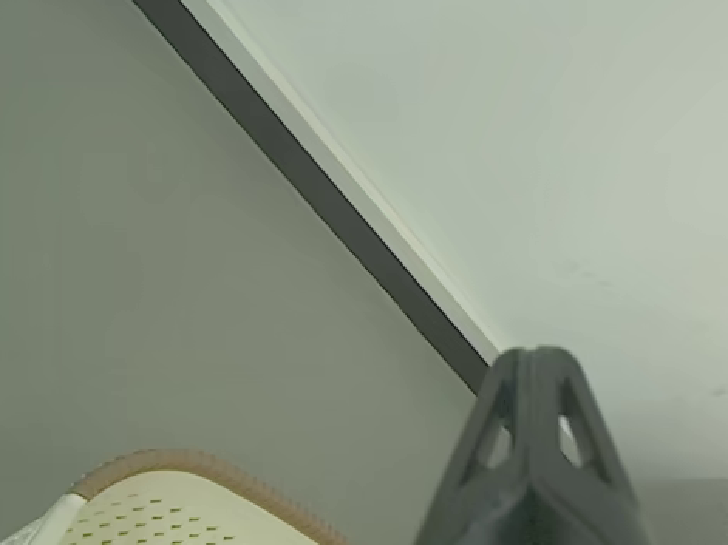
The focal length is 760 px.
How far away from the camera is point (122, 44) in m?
0.703

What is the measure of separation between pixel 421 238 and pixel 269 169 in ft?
0.527

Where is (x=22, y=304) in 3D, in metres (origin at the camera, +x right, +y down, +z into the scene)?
(-0.224, 0.024, 0.553)

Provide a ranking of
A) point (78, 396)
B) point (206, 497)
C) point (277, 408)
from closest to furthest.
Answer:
1. point (206, 497)
2. point (78, 396)
3. point (277, 408)

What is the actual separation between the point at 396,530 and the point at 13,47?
19.85 inches

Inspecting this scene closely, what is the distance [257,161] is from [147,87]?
0.113 metres

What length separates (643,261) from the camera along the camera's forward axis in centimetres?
67.1

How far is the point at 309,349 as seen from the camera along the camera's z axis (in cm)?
71.4

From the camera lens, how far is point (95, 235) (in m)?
0.612

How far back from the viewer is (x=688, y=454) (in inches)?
30.83

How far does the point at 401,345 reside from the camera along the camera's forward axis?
2.631 ft

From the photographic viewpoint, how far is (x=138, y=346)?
23.58 inches

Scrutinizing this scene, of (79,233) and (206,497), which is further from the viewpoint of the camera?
(79,233)

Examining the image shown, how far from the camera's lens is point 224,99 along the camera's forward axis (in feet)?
2.388

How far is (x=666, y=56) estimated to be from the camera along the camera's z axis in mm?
567

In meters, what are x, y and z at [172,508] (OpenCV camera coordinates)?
(-0.105, 0.133, 0.433)

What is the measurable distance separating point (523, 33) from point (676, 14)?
12.0cm

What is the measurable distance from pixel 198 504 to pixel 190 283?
26.1 centimetres

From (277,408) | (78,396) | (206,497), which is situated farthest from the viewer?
(277,408)

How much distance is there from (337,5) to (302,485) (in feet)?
1.313

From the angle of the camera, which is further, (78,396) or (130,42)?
(130,42)

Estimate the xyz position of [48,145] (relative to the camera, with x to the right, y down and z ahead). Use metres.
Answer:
(-0.227, -0.091, 0.614)
